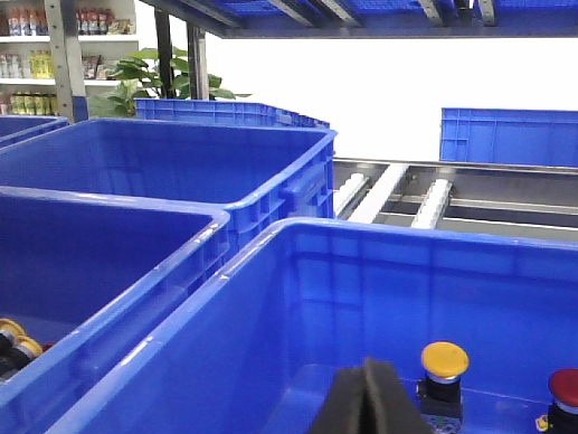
| width of the yellow button seen at [445, 360] in scene (m) | 0.04 |
| the blue box seen at [477, 134] observed depth (m) | 1.20 |
